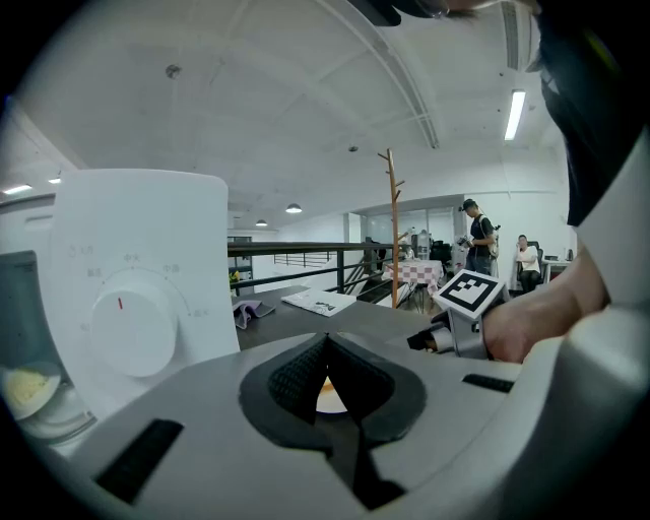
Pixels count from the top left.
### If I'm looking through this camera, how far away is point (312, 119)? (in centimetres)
237.3

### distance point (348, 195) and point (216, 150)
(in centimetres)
365.8

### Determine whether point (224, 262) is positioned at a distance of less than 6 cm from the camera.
no

